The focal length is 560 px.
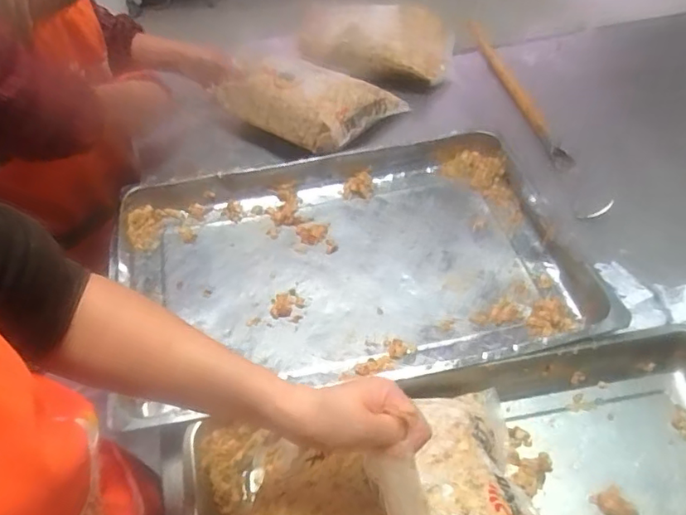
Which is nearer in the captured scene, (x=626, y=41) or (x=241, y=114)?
(x=241, y=114)

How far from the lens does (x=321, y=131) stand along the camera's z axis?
878 millimetres

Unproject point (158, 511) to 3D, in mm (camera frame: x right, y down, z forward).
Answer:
(-178, 244, 515)

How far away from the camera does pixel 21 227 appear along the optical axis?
1.127 ft

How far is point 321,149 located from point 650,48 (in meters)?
0.95

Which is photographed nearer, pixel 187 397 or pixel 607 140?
pixel 187 397

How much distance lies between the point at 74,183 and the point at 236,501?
563mm

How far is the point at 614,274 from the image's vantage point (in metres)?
0.77

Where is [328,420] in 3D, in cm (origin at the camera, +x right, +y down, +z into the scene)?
(-1.1, 11.7, 39.5)

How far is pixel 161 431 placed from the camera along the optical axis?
1.893ft

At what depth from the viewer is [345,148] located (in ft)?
2.91

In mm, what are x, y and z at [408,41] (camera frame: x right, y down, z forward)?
(121, -409, 1089)

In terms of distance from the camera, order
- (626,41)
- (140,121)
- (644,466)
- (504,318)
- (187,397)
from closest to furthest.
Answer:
(187,397) → (644,466) → (504,318) → (140,121) → (626,41)

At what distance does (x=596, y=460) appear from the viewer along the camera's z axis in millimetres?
590

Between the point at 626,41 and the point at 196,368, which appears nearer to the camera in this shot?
the point at 196,368

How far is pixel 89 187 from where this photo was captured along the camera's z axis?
0.87m

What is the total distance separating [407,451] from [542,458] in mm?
272

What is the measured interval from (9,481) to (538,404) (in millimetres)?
544

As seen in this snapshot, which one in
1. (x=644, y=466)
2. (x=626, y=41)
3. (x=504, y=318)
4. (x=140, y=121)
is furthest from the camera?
(x=626, y=41)

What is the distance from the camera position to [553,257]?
0.76m

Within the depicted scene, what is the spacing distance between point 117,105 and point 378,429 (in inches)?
28.91

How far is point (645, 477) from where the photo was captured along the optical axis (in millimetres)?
576

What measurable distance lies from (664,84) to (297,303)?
1.01m
